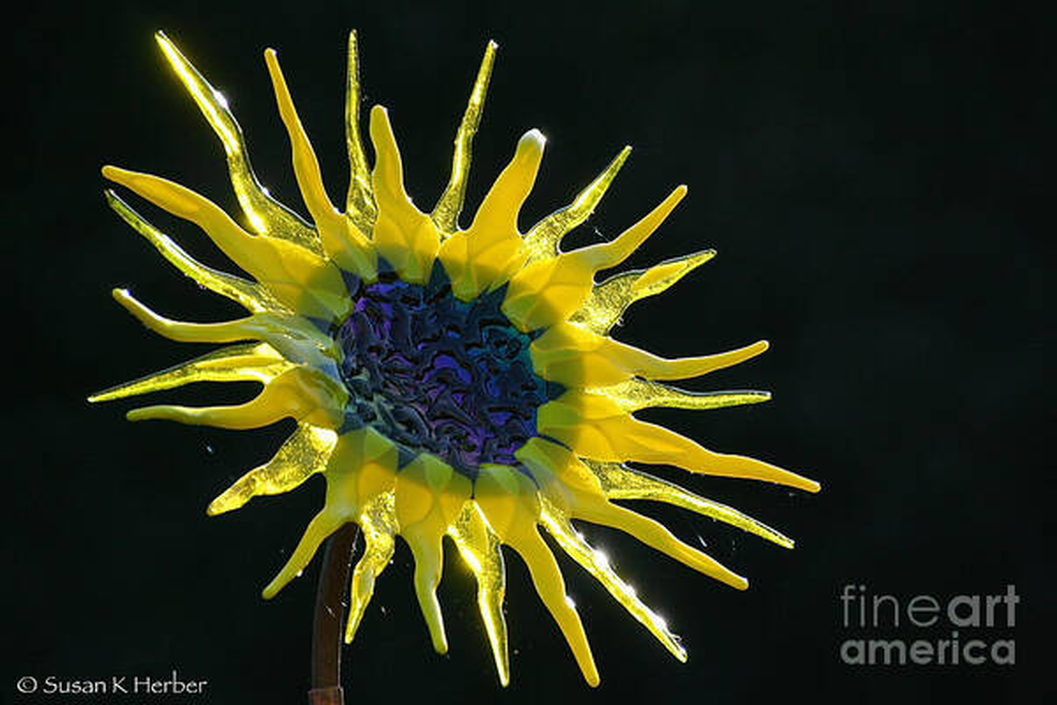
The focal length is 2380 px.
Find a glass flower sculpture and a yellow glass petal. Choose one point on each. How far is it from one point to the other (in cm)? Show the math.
Glass flower sculpture: pixel (439, 367), depth ≈ 91.9 cm
Yellow glass petal: pixel (643, 441), depth ≈ 93.3 cm
Gap in the image plane ≈ 8.5 cm
Depth gap = 93.3 - 91.9 = 1.4 cm
Total distance = √(gap in the image plane² + depth gap²) = √(8.5² + 1.4²) = 8.6 cm
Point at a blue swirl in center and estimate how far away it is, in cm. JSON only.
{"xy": [439, 372], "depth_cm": 91.8}
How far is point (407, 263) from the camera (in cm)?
91.0
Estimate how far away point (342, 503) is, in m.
0.868
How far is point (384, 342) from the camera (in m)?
0.912
